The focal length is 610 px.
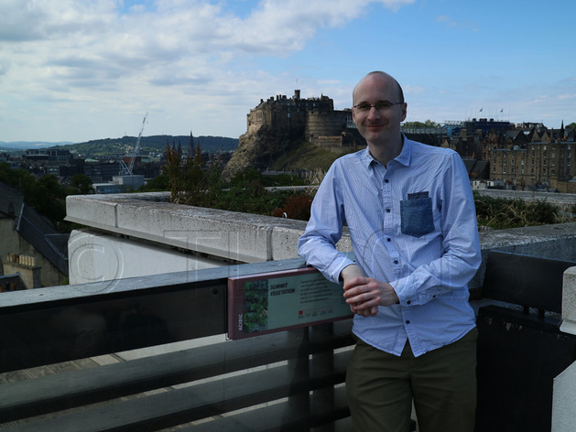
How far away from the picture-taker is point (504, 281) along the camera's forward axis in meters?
2.95

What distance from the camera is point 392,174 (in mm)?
2467

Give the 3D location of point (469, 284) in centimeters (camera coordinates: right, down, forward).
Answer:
(90, 34, 302)

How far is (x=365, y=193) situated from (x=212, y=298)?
0.76 metres

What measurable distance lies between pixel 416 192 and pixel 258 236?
2549mm

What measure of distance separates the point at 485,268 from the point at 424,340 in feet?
3.12

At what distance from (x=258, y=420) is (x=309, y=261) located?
0.68 meters

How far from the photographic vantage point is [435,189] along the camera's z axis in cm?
238

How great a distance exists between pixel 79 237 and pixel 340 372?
19.7ft

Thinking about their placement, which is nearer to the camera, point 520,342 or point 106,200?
point 520,342

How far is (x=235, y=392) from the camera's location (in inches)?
93.4

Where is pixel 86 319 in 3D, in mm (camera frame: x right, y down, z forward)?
(-648, 334, 1957)

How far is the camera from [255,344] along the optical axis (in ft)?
8.06

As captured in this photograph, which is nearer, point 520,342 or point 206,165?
point 520,342

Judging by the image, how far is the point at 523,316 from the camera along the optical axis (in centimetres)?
274

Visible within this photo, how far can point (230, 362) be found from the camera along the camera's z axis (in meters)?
2.34

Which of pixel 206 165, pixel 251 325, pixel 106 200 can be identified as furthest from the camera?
pixel 206 165

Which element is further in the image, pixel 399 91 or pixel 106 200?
pixel 106 200

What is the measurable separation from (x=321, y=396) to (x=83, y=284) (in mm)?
1162

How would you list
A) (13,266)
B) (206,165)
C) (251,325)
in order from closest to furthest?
(251,325), (206,165), (13,266)

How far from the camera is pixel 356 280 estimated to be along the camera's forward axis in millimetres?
2252

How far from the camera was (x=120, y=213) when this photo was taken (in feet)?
23.2

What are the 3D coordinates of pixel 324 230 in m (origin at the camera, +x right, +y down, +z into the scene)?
(0.15, 0.06, 2.54)
